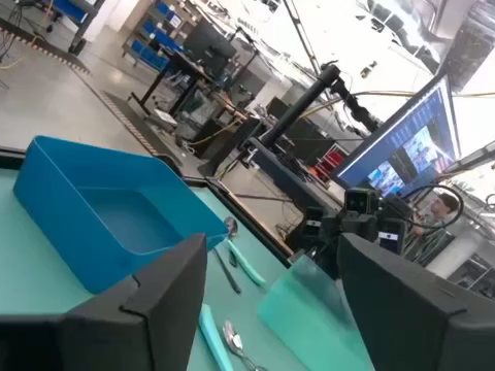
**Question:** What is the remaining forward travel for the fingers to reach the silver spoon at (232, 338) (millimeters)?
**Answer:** About 229 mm.

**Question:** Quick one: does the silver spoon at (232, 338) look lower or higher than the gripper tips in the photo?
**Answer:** The silver spoon at (232, 338) is lower in the photo.

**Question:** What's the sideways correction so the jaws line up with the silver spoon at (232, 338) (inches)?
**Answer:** Probably 1.0 in left.

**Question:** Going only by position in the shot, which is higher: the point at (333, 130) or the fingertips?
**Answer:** In the shot, the point at (333, 130) appears higher than the fingertips.

